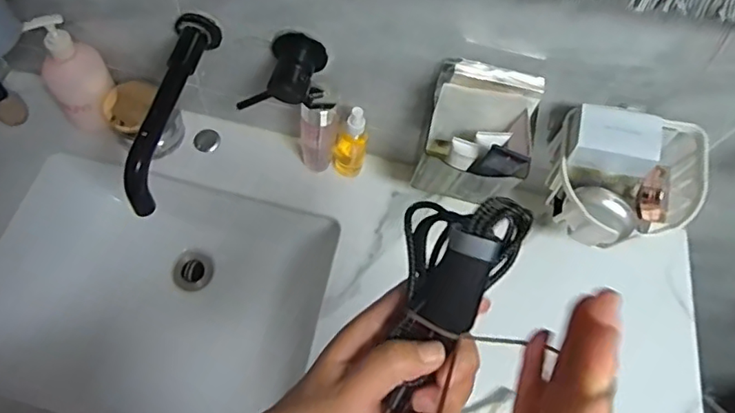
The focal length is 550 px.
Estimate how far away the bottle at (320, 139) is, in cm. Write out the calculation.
Opposite edges: (318, 108), (315, 172)
Actual size ≈ 7.8 cm
Apparent size = sqrt((318 - 315)^2 + (172 - 108)^2) = 64 px
Distance from the camera = focal length * actual size / apparent size = 550 * 7.8 / 64 = 67.0 cm
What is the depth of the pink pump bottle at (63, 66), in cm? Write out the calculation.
Opposite edges: (42, 16), (104, 128)
Actual size ≈ 14.6 cm
Apparent size = sqrt((104 - 42)^2 + (128 - 16)^2) = 128 px
Distance from the camera = focal length * actual size / apparent size = 550 * 14.6 / 128 = 62.7 cm
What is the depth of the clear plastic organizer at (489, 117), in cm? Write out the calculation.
Opposite edges: (498, 66), (465, 201)
Actual size ≈ 14.2 cm
Apparent size = sqrt((498 - 465)^2 + (201 - 66)^2) = 139 px
Distance from the camera = focal length * actual size / apparent size = 550 * 14.2 / 139 = 56.2 cm
